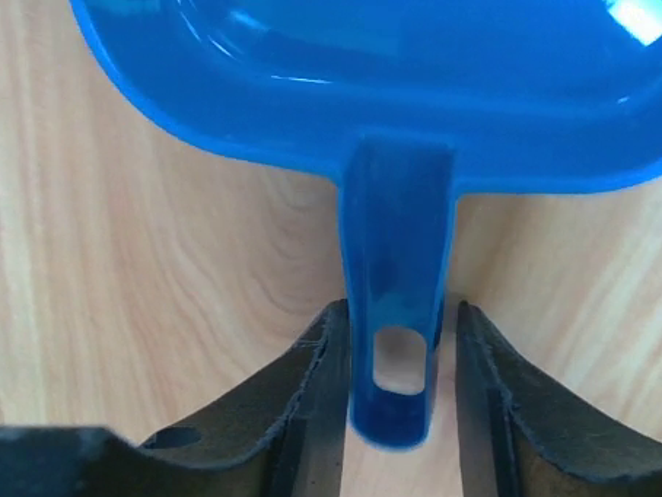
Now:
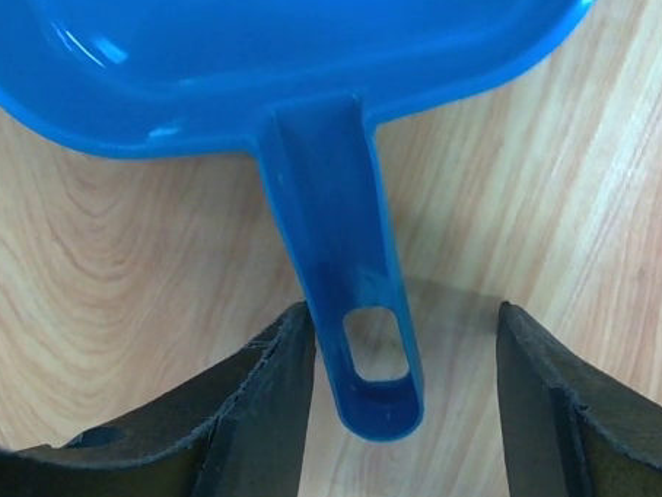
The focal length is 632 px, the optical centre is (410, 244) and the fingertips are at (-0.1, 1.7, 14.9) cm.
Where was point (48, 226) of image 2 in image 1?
[249, 265]
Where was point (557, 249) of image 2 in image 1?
out of view
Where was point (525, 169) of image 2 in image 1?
out of view
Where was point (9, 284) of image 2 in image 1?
[209, 311]
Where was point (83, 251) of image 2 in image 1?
[278, 288]
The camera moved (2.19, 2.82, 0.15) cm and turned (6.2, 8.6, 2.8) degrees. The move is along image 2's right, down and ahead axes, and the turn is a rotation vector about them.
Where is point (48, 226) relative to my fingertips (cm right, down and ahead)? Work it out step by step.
Match in image 1: (249, 265)
Lens distortion: small
With the camera's turn undone = (249, 265) rotated by (-6.2, -8.6, -2.8) degrees = (144, 348)
Disparity in y = 348 - 226 = 122 px
Pixels from centre = 348 - 244 = 104 px
Depth = (focal length * move down - pixels from centre * move ahead) / disparity = (632 * 2.82 - 104 * 0.15) / 122 = (1782.24 - 15.6) / 122 = 1766.64 / 122 = 14.5 cm
Right of the camera = (x - centre x) * depth / focal length = (48 - 410) * 14.5 / 632 = -8.3 cm
Down from the camera = (y - centre y) * depth / focal length = (226 - 244) * 14.5 / 632 = -0.4 cm
From the fingertips = (right, down, depth) - fingertips = (-8.3, -0.4, 14.5) - (-0.1, 1.7, 14.9) = (-8.2, -2.1, -0.4) cm
Would closing now pinch that exact spot? no
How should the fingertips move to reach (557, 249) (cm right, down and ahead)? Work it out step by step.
Match in image 1: out of view, so can't triangulate
Depth ~ 14.5 cm
Right of the camera = (x - centre x) * depth / focal length = (557 - 410) * 14.5 / 632 = 3.4 cm
Down from the camera = (y - centre y) * depth / focal length = (249 - 244) * 14.5 / 632 = 0.1 cm
From the fingertips = (right, down, depth) - fingertips = (3.4, 0.1, 14.5) - (-0.1, 1.7, 14.9) = (3.5, -1.6, -0.4) cm
Would closing now pinch that exact spot? maybe
